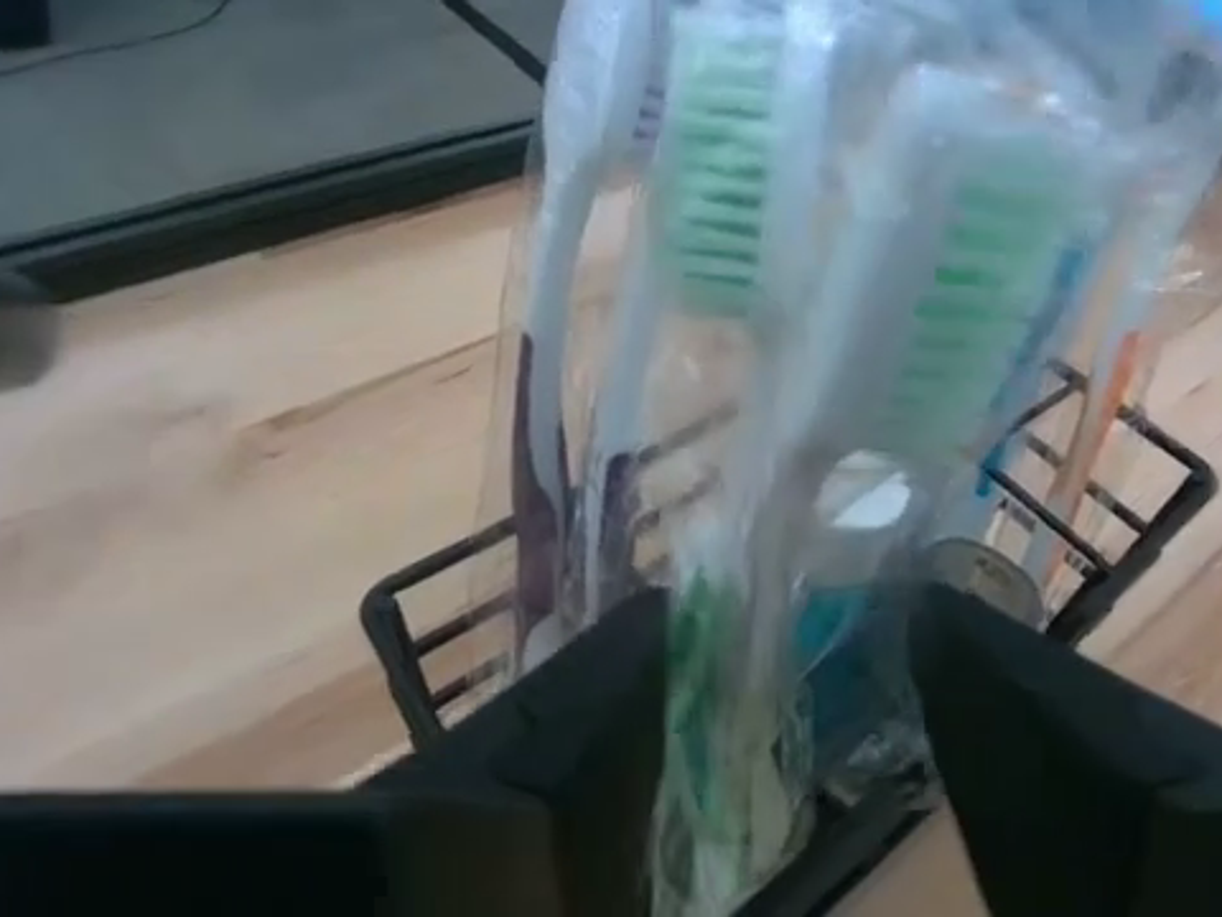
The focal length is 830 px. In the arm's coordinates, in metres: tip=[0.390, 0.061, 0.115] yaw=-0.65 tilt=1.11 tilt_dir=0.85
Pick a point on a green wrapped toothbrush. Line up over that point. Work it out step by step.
Green wrapped toothbrush: at (716, 689)
Where the gripper would land: (801, 610)
Offset right in the image: about -0.012 m
Offset up in the image: about -0.013 m
Image right, in the arm's axes = (cos(yaw), sin(yaw)) = (cos(-0.65), sin(-0.65)) = (0.796, -0.605)
Image up, in the arm's axes = (-sin(yaw), cos(yaw)) = (0.605, 0.796)
Move = offset right * image right + offset up * image up = -0.012 * (0.796, -0.605) + (-0.013) * (0.605, 0.796) = (-0.017, -0.003) m
Goal = tip + move = (0.390, 0.061) + (-0.017, -0.003) = (0.373, 0.058) m
Distance to move = sqrt((-0.017)^2 + (-0.003)^2) = 0.017 m
Lined up already (within 0.02 m)? 0.017 < 0.02, so yes
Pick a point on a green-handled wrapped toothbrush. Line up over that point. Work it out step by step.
Green-handled wrapped toothbrush: at (726, 640)
Where the gripper would land: (801, 610)
Offset right in the image: about -0.011 m
Offset up in the image: about -0.010 m
Image right, in the arm's axes = (cos(yaw), sin(yaw)) = (cos(-0.65), sin(-0.65)) = (0.796, -0.605)
Image up, in the arm's axes = (-sin(yaw), cos(yaw)) = (0.605, 0.796)
Move = offset right * image right + offset up * image up = -0.011 * (0.796, -0.605) + (-0.010) * (0.605, 0.796) = (-0.015, -0.001) m
Goal = tip + move = (0.390, 0.061) + (-0.015, -0.001) = (0.375, 0.060) m
Distance to move = sqrt((-0.015)^2 + (-0.001)^2) = 0.015 m
Lined up already (within 0.02 m)? 0.015 < 0.02, so yes
